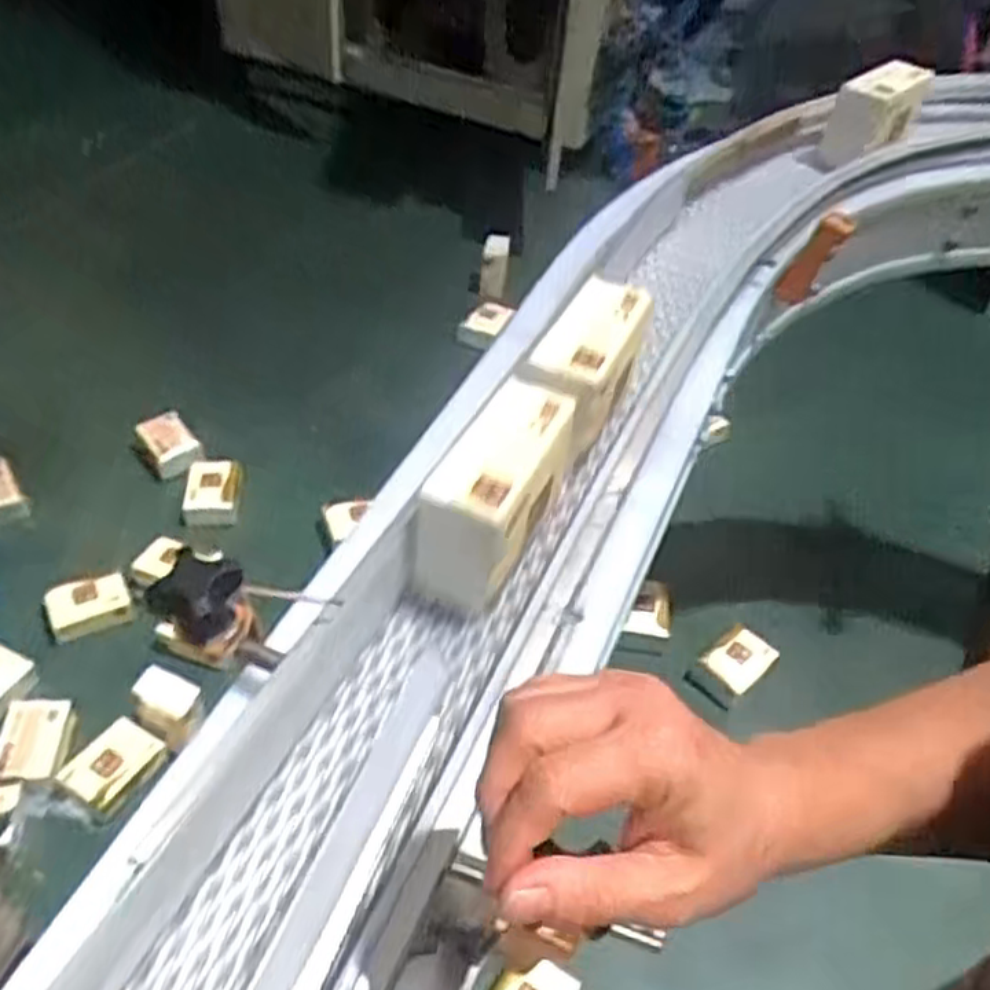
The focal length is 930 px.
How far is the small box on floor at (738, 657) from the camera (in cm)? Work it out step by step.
Opposite edges: (759, 636), (719, 681)
True size ≈ 10.0 cm
Size in pixels = √((759 − 719)² + (681 − 636)²) = 60 px
Depth = focal length × true size ÷ size in pixels = 930 × 10.0 ÷ 60 = 155.0 cm
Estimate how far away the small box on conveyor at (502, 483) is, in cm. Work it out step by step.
Opposite edges: (550, 389), (425, 598)
True size ≈ 15.0 cm
Size in pixels = √((550 − 425)² + (598 − 389)²) = 244 px
Depth = focal length × true size ÷ size in pixels = 930 × 15.0 ÷ 244 = 57.2 cm
